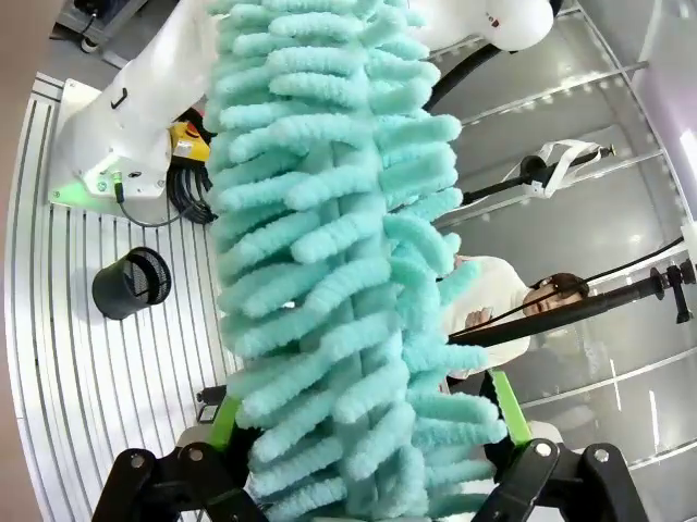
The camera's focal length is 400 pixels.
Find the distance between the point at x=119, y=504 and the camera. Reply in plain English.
Around 7cm.
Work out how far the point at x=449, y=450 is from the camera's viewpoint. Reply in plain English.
Approximately 10cm.
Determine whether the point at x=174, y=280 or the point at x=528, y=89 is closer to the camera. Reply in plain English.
The point at x=174, y=280, by the look of it.
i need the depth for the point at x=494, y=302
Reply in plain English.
158cm from the camera.
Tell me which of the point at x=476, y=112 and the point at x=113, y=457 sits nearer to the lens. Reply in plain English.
The point at x=113, y=457 is nearer the lens.
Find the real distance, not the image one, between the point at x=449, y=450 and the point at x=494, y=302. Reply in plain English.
About 160cm, straight-line.
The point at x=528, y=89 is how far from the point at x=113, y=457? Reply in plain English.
Best guess: 270cm.
